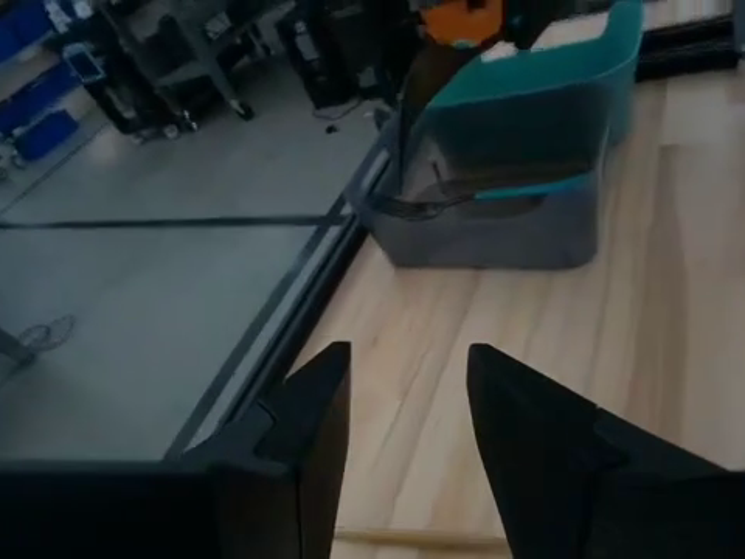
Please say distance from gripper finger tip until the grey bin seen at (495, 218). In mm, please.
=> 271
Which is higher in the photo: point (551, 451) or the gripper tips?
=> the gripper tips
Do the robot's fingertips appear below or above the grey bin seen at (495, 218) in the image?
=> below
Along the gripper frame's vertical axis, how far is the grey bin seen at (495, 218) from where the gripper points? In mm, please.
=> 23 down
